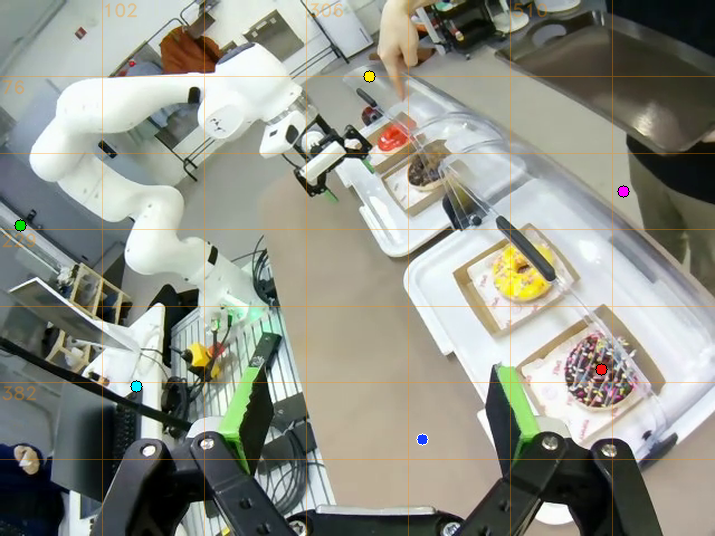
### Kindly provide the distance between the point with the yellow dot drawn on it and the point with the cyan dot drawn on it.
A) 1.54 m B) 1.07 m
B) 1.07 m

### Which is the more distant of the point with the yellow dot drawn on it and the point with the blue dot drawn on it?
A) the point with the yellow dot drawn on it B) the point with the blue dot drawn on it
A) the point with the yellow dot drawn on it

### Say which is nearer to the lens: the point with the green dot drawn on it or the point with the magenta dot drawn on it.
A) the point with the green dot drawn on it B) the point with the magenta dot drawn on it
B) the point with the magenta dot drawn on it

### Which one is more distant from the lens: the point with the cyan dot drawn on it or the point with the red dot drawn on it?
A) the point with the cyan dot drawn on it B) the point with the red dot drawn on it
A) the point with the cyan dot drawn on it

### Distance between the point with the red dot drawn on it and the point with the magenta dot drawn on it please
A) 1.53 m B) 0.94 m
A) 1.53 m

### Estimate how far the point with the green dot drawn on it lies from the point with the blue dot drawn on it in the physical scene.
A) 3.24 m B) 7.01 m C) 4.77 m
C) 4.77 m

